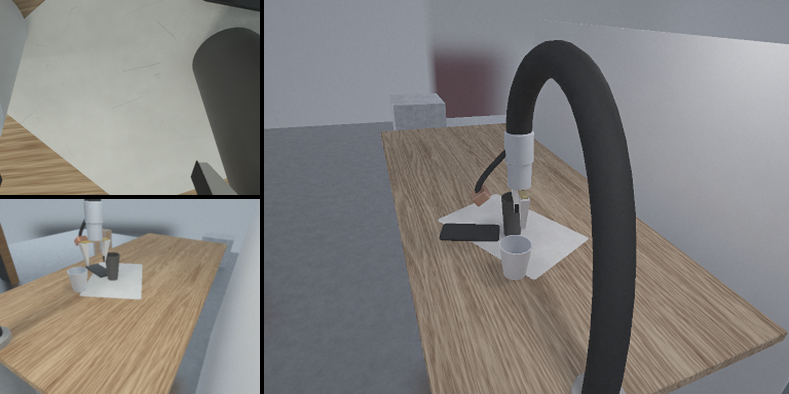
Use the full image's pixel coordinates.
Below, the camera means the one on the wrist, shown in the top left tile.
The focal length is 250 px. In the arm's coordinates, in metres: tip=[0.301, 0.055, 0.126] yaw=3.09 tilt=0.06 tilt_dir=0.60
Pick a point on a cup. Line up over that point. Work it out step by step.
Cup: at (243, 109)
Spot straight below the gripper: (101, 57)
Offset right in the picture ≈ 0.063 m
Offset up in the picture ≈ 0.016 m (measured in the arm's xy plane; from this camera angle, the point appears below the landing spot)
Picture right, in the arm's axes = (cos(yaw), sin(yaw)) = (cos(3.09), sin(3.09)) = (-0.999, 0.052)
Picture up, in the arm's axes = (-sin(yaw), cos(yaw)) = (-0.052, -0.999)
Move = offset right · picture right + offset up · picture up = 0.063 · (-0.999, 0.052) + 0.016 · (-0.052, -0.999) = (-0.064, -0.013) m
Goal = tip + move = (0.301, 0.055) + (-0.064, -0.013) = (0.237, 0.042) m
Distance to move = √((-0.064)² + (-0.013)²) = 0.065 m
Lined up to begin with (within 0.02 m)? 0.065 ≥ 0.02, so no
